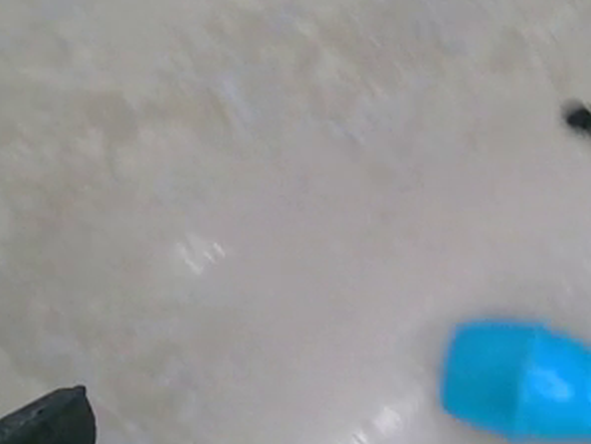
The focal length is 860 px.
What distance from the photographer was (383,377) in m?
0.372

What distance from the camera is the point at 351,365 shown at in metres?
0.377

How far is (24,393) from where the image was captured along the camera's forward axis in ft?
1.376

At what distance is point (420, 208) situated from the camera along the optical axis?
378 millimetres

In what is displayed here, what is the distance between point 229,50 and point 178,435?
0.594 ft

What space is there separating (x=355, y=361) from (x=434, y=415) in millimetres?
42

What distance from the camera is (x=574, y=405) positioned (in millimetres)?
307

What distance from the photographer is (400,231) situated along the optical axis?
1.245 feet

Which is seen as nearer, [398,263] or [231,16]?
[398,263]

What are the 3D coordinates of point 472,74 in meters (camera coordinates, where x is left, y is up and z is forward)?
(-0.080, 0.066, 0.381)

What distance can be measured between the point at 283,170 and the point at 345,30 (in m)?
0.071

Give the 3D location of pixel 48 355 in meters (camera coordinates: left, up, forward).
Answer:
(0.116, -0.064, 0.419)

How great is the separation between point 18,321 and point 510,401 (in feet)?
0.797

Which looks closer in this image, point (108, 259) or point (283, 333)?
point (283, 333)

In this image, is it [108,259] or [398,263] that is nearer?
[398,263]

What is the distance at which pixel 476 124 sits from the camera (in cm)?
37.7

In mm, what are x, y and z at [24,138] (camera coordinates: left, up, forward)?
(132, 41, 440)

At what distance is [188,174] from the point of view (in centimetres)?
41.3

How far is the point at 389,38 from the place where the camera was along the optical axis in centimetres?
39.5

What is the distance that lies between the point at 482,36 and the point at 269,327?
0.162 metres

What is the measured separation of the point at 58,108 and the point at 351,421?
21.0 centimetres
